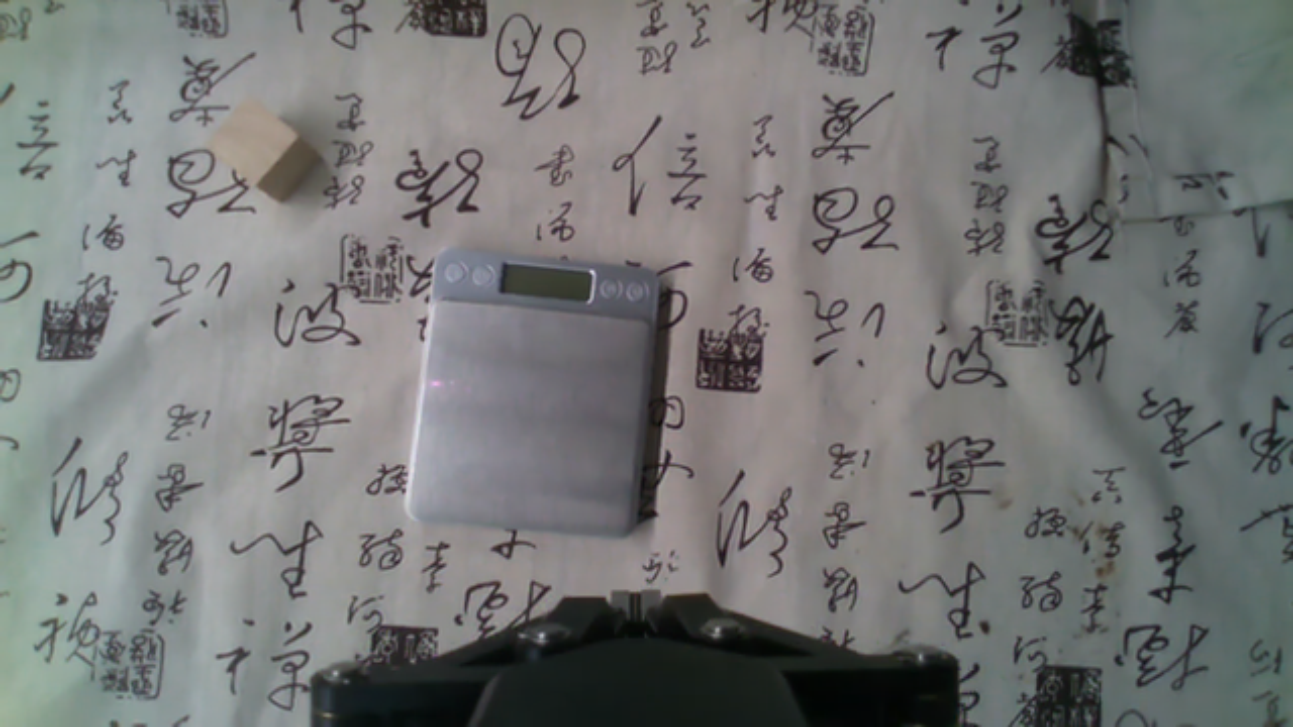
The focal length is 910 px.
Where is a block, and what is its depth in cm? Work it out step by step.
Location: (257, 144)
Opposite edges: (243, 176), (284, 124)
Apparent size = sqrt((284 - 243)**2 + (176 - 124)**2) = 66 px
Actual size ~ 2.9 cm
Distance = focal length * actual size / apparent size = 910 * 2.9 / 66 = 40.0 cm
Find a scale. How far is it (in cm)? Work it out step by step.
Location: (540, 324)
Opposite edges: (520, 527), (548, 260)
Apparent size = sqrt((548 - 520)**2 + (527 - 260)**2) = 268 px
Actual size ~ 12.4 cm
Distance = focal length * actual size / apparent size = 910 * 12.4 / 268 = 42.1 cm
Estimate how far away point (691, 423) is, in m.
0.427
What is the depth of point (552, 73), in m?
0.442
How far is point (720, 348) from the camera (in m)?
0.431
